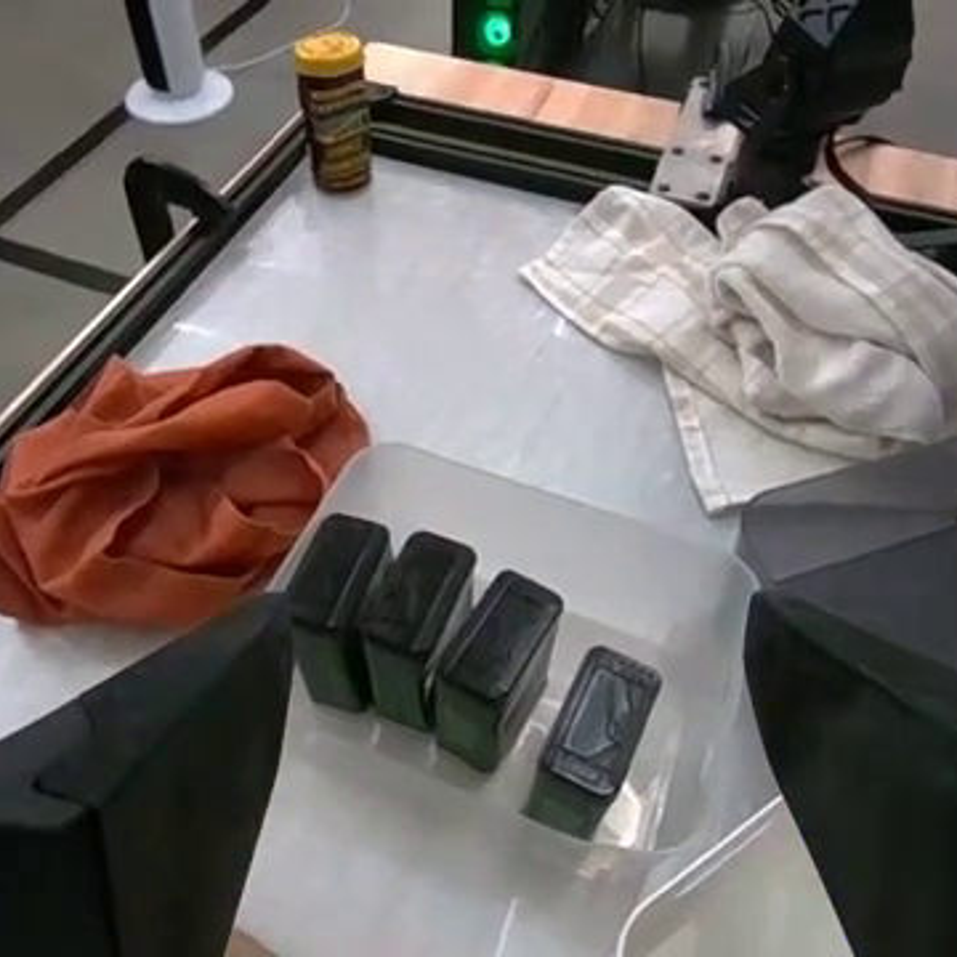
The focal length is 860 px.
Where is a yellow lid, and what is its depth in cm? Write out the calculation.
Location: (328, 51)
Edges: (296, 53), (362, 53)
Apparent size = 362 - 296 = 66 px
Physical size: about 4.7 cm
Distance = focal length * physical size / apparent size = 860 * 4.7 / 66 = 61.2 cm
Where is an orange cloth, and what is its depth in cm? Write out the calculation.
Location: (144, 514)
Edges: (9, 615), (316, 364)
Apparent size = sqrt((316 - 9)^2 + (615 - 364)^2) = 397 px
Physical size: about 21.0 cm
Distance = focal length * physical size / apparent size = 860 * 21.0 / 397 = 45.5 cm
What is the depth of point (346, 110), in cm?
63.4
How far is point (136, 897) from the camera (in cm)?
6.4
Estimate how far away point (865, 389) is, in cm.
47.9
